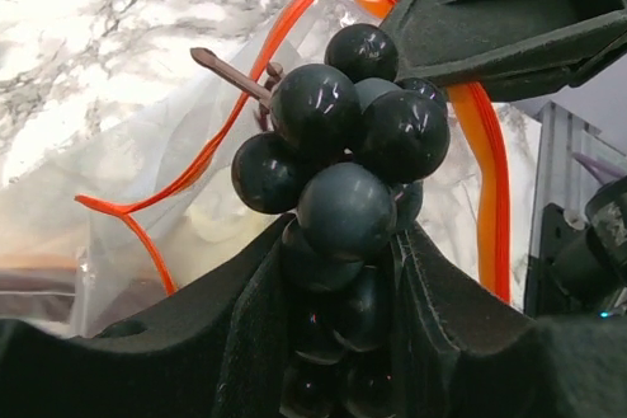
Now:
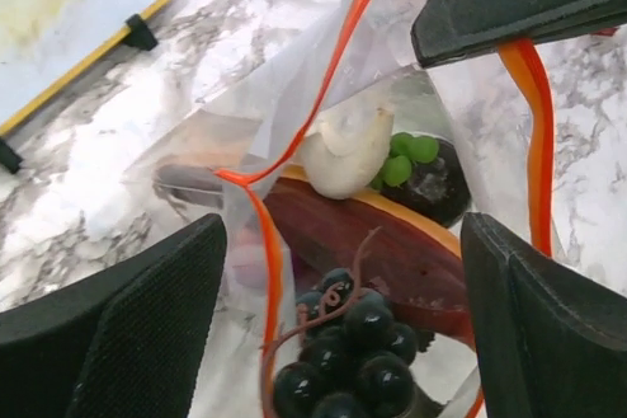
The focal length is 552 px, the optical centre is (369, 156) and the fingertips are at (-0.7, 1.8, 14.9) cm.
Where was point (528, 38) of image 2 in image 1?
[479, 81]
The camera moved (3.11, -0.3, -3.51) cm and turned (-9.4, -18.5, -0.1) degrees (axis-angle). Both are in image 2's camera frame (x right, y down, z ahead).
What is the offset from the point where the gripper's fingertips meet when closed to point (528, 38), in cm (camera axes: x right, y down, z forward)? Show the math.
Same point in image 1: (479, 81)
Lens distortion: small
With the camera's turn undone = (479, 81) rotated by (9.4, 18.5, 0.1) degrees = (695, -31)
Shift in x = 695 − 528 = 167 px
Pixels from centre = 695 − 369 = 326 px
Depth = (focal length × move right − pixels from centre × move ahead) / shift = (552 × 3.11 − 326 × (-3.51)) / 167 = (1716.72 − (-1144.26)) / 167 = 2860.98 / 167 = 17.1 cm
Right of the camera = (x − centre x) × depth / focal length = (528 − 369) × 17.1 / 552 = 4.9 cm
Down from the camera = (y − centre y) × depth / focal length = (38 − 156) × 17.1 / 552 = -3.7 cm
From the fingertips = (right, down, depth) − fingertips = (4.9, -3.7, 17.1) − (-0.7, 1.8, 14.9) = (5.6, -5.5, 2.2) cm
Between the fingers? no
